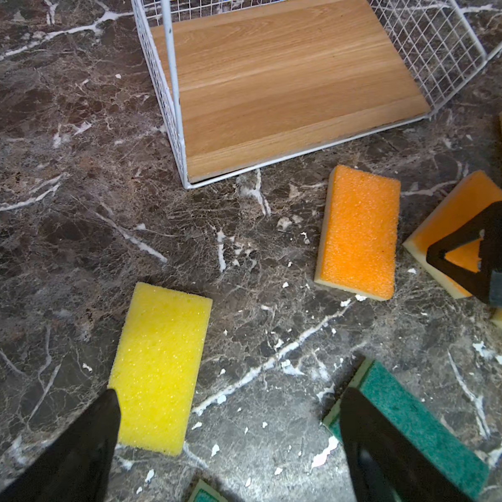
does the yellow sponge located at (159,369) fall within 20 cm of gripper tips
(yes/no) -> Yes.
